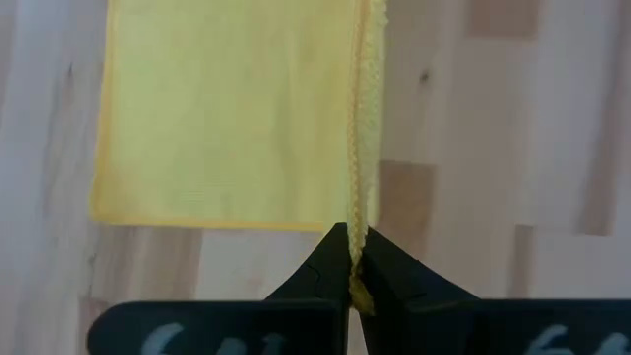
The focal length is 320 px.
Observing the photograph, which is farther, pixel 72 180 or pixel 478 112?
pixel 72 180

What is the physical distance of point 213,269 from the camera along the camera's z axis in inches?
7.88

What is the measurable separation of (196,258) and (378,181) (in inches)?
4.82

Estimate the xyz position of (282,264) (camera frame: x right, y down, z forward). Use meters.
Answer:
(-0.020, 0.052, 0.192)

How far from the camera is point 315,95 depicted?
0.629 feet

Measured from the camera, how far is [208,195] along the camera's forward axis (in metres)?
0.202

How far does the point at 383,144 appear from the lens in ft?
0.600

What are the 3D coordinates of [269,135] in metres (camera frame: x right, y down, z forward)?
(-0.028, -0.026, 0.196)

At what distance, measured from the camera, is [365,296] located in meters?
0.083

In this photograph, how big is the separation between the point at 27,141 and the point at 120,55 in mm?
95

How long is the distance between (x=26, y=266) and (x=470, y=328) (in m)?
0.298

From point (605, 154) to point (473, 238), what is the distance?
3.06 inches

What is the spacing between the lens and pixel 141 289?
0.209 metres

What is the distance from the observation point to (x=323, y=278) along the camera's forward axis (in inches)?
2.61

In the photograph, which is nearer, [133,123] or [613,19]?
[613,19]

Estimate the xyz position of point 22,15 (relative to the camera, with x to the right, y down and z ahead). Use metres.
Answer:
(-0.214, -0.118, 0.236)

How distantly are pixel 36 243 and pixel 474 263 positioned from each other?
289mm

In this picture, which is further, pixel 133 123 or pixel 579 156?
pixel 133 123

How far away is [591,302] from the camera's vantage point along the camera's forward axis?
3.4 centimetres

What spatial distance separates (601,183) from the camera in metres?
0.161

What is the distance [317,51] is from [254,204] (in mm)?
100
